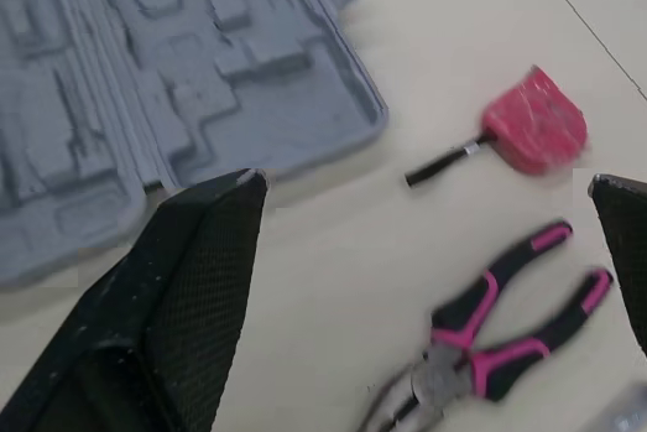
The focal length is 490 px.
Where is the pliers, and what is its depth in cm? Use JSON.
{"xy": [450, 371], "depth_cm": 22.0}
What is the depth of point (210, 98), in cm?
26.2
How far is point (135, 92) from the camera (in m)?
0.243
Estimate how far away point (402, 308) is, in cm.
24.2
